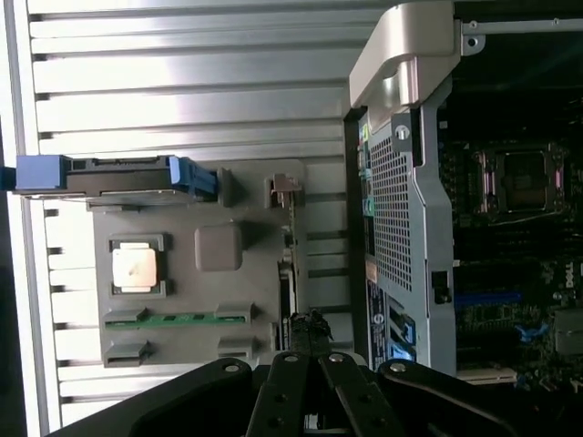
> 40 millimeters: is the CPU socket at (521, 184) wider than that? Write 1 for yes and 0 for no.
1
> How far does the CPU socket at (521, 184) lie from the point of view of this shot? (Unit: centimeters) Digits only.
36.1
